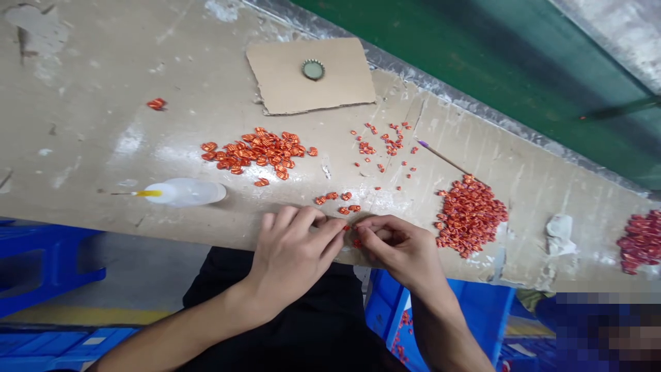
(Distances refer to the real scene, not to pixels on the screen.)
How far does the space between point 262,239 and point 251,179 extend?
10.2cm

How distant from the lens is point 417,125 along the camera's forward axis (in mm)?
272

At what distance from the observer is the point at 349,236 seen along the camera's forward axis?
0.818 ft

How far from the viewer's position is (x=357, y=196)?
24.9 cm

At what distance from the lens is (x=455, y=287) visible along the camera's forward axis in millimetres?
611

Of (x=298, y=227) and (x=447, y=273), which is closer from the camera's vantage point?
(x=298, y=227)

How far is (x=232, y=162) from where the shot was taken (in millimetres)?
203

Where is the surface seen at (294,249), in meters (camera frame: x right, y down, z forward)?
(-0.032, 0.081, 0.164)

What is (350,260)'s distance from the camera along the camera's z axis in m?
0.25

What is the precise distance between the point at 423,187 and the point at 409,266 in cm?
17.3

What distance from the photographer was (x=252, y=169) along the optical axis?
0.705ft

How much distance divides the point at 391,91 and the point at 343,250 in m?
0.34

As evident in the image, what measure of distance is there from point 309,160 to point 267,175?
0.212ft

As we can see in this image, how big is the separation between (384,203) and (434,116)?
0.22 metres

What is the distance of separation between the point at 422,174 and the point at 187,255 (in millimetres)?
1284

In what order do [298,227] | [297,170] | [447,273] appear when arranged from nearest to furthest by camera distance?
[298,227]
[297,170]
[447,273]

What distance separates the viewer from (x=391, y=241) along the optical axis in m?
0.24

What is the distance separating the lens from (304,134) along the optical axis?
22.9cm

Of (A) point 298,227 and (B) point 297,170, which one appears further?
(B) point 297,170

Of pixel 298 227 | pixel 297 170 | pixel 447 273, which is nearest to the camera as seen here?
pixel 298 227

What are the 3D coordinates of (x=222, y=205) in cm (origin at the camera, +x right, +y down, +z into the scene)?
(-13.1, 2.7, 20.5)

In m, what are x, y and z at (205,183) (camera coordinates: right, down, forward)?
(-0.136, -0.010, 0.182)
